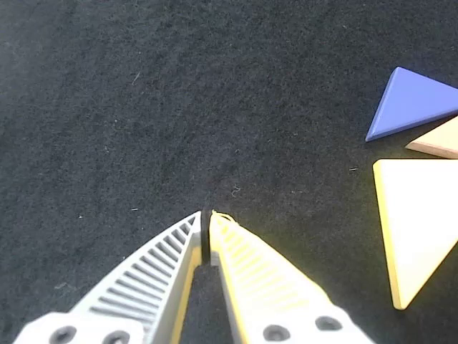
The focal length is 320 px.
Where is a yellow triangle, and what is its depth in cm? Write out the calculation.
Pixel: (415, 223)
Endpoints: (415, 160), (417, 292)
Size in the image = √((417 - 415)² + (292 - 160)²) = 132 px
Real size ≈ 5.9 cm
Distance = focal length · real size / size in the image = 320 · 5.9 / 132 = 14.3 cm
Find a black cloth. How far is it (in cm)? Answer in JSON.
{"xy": [144, 107], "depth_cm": 17.6}
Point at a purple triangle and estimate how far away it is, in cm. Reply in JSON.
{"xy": [415, 100], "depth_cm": 16.6}
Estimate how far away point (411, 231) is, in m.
0.142
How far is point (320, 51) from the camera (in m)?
0.187
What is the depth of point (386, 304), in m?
0.143
